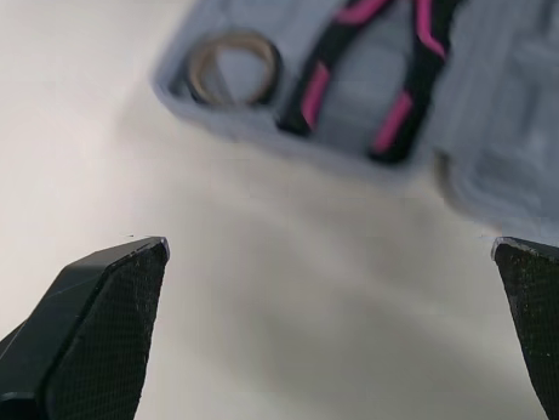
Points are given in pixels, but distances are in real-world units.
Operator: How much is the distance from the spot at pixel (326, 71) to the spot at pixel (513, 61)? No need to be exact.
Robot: About 0.08 metres
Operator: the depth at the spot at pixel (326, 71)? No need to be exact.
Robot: About 0.21 metres
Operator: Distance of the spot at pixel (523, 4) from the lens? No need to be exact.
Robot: About 0.20 metres
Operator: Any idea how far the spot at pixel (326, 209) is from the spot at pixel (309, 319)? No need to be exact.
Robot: About 0.04 metres
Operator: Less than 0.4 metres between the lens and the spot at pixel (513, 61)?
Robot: Yes
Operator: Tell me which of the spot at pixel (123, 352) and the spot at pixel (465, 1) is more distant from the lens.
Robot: The spot at pixel (465, 1)
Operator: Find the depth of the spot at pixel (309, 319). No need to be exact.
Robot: About 0.17 metres
